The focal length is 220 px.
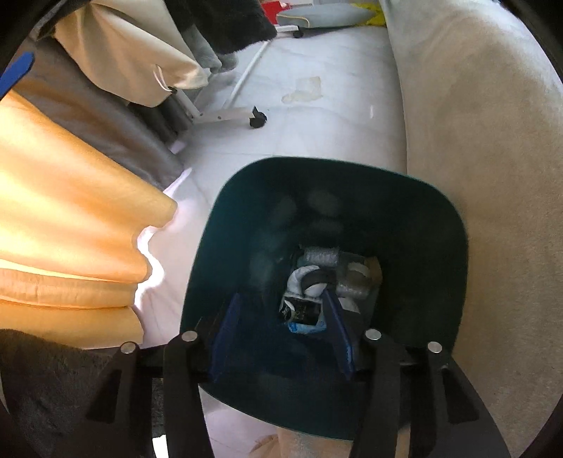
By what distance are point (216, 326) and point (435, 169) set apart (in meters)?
0.267

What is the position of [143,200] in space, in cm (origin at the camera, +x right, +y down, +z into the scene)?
(-33.4, -9.0, 44.1)

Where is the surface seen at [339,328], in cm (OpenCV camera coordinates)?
(2.5, 3.9, 8.5)

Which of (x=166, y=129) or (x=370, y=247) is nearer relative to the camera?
(x=370, y=247)

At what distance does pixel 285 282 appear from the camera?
1.306 feet

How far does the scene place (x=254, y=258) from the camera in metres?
0.275

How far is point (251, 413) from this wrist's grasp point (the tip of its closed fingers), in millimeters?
109

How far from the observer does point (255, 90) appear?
617 mm

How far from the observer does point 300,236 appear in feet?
1.252

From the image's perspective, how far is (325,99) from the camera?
21.06 inches

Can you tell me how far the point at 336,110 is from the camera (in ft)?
1.687

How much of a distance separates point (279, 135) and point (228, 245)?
42.8cm

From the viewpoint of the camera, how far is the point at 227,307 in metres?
0.099

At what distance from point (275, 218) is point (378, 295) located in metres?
0.242

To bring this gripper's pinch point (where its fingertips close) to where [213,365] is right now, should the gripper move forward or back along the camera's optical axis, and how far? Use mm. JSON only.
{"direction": "back", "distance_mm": 63}

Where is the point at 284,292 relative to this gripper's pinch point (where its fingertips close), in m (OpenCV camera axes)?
(0.005, 0.066, 0.263)

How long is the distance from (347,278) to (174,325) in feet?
1.489

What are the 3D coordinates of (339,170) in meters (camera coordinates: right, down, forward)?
(0.048, -0.055, 0.168)

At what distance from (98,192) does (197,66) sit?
31.3 cm

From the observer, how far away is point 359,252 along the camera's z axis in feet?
1.234

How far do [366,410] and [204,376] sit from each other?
54 millimetres

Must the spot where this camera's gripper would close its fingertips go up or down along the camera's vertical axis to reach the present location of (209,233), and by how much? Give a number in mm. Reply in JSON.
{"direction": "up", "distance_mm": 40}

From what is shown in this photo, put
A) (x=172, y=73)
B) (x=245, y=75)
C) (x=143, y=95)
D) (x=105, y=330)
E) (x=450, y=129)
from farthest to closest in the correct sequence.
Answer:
(x=245, y=75) > (x=105, y=330) > (x=143, y=95) > (x=172, y=73) > (x=450, y=129)

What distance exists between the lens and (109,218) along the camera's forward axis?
0.406 m

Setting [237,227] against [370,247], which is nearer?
[237,227]

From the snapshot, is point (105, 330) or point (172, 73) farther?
point (105, 330)

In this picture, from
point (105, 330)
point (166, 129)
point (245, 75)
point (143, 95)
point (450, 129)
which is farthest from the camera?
point (245, 75)
